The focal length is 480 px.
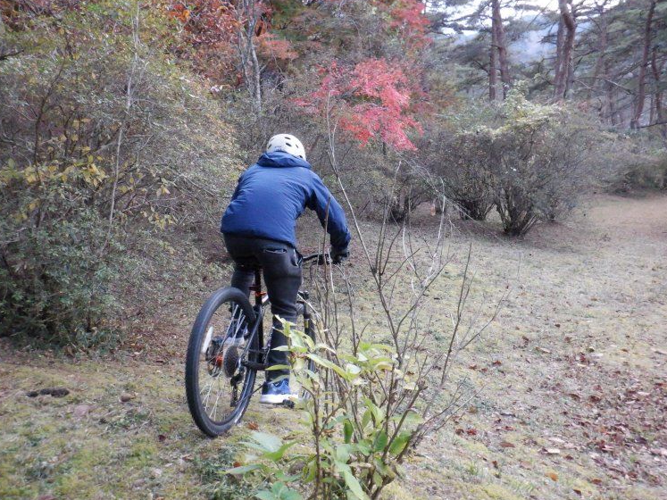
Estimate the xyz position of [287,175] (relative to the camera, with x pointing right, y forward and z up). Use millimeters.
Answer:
(-282, 2913, 451)

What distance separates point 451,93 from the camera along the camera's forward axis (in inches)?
616

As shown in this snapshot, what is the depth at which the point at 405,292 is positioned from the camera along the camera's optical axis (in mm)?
7148

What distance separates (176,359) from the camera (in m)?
4.04

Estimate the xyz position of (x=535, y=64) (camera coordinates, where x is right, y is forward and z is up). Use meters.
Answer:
(11.09, 26.60, 10.18)

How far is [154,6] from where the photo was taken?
487 centimetres

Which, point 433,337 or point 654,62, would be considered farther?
point 654,62

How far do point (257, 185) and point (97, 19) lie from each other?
2.50m

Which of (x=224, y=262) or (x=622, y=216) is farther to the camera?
(x=622, y=216)

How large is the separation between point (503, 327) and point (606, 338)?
119 cm

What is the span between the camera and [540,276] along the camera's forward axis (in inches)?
353

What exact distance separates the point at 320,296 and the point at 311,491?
0.91m

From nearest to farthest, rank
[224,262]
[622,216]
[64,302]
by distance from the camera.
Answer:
[64,302], [224,262], [622,216]

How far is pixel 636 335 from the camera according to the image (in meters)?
6.02

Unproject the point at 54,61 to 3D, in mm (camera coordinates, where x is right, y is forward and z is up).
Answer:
(-1958, 3368, 1322)

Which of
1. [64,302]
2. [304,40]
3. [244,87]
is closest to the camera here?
[64,302]

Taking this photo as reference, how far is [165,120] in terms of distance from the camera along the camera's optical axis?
3921 millimetres

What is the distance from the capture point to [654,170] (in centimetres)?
2001

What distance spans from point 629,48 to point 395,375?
94.6ft

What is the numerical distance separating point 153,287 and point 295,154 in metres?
1.81

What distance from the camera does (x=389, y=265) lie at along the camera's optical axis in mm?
8223

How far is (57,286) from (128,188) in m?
0.86
